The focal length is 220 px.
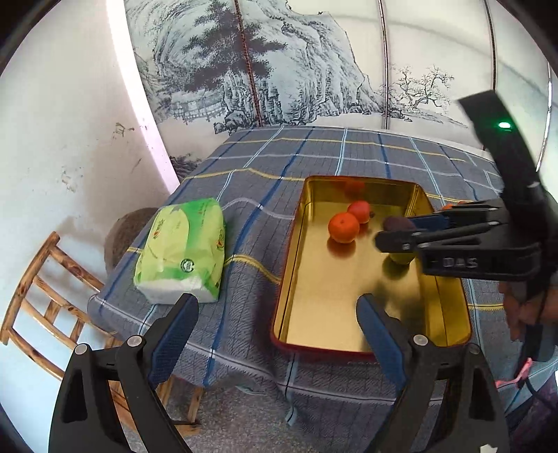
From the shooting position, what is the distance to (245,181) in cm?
39.3

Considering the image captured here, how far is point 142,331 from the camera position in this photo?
0.672ft

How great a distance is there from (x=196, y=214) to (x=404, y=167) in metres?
0.42

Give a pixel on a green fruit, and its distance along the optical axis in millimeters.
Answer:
(401, 260), 214 millimeters

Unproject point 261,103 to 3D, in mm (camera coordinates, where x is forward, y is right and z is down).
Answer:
(700, -62, -505)

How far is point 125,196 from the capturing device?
0.77m

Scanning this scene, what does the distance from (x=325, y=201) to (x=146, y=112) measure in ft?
3.10

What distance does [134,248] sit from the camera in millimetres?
316

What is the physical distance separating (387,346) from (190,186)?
450 millimetres

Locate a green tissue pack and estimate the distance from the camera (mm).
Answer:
(181,251), 217 mm

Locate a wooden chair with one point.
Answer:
(35, 296)

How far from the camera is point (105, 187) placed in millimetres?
664

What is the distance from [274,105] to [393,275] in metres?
0.74

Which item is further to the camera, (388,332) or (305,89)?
(305,89)

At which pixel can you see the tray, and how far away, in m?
(289, 251), 0.209 m

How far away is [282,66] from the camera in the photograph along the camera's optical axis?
582 millimetres

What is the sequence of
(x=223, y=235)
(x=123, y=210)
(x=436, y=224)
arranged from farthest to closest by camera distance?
(x=123, y=210)
(x=223, y=235)
(x=436, y=224)

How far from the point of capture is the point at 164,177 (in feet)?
3.30

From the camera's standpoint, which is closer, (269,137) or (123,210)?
(269,137)

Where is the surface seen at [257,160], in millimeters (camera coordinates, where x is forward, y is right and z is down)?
(476, -46, -177)

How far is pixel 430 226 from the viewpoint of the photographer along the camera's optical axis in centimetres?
16.7
